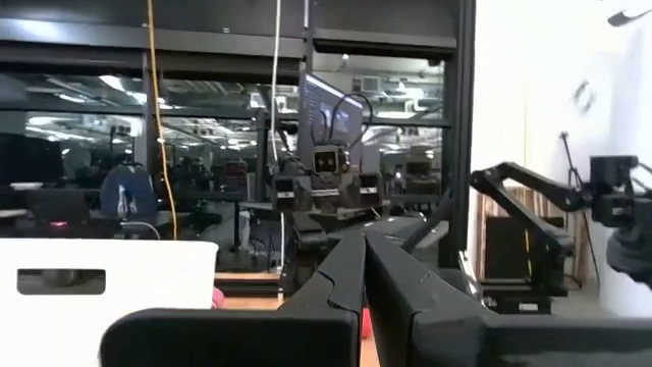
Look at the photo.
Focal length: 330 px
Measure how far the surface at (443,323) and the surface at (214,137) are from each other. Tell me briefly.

Just about 263 cm.

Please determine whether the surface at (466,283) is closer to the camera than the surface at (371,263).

No.

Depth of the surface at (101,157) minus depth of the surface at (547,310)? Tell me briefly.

It's 162 cm deeper.

